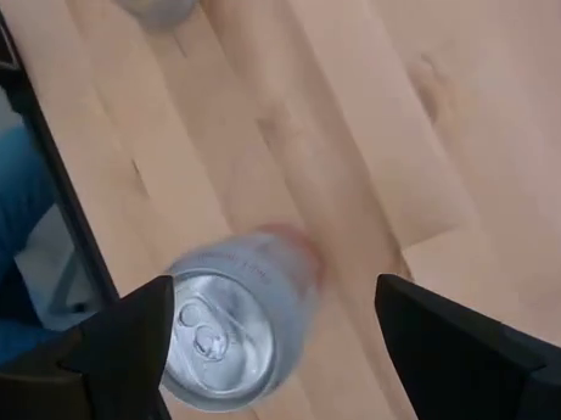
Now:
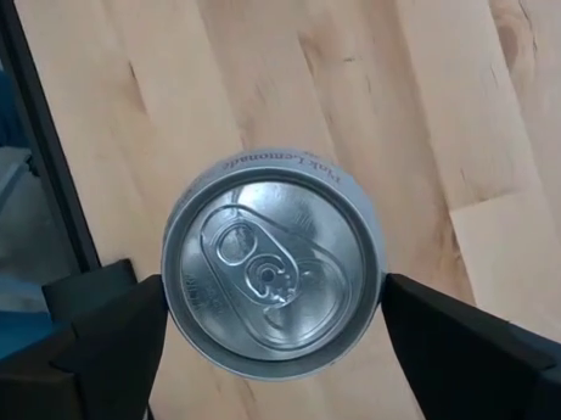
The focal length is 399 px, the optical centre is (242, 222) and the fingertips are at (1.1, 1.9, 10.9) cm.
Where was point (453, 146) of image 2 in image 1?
[395, 194]
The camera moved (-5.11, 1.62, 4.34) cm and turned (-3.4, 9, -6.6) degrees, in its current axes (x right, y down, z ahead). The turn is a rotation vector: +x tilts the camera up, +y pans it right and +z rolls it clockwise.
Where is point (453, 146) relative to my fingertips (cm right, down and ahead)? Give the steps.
Same point in image 1: (395, 194)
Lens distortion: small
With the camera's turn undone = (395, 194) rotated by (3.4, -9, 6.6) degrees = (331, 186)
Shift in x = 331 - 453 = -122 px
Pixels from centre = 331 - 242 = 89 px
Depth = (focal length * move right - pixels from centre * move ahead) / shift = (399 * (-5.11) - 89 * 4.34) / (-122) = (-2038.89 - 386.26) / (-122) = -2425.15 / (-122) = 19.9 cm
Right of the camera: about 10.7 cm
Down from the camera: about -3.8 cm
From the fingertips = (right, down, depth) - fingertips = (10.7, -3.8, 19.9) - (1.1, 1.9, 10.9) = (9.6, -5.7, 9.0) cm
Between the fingers? no
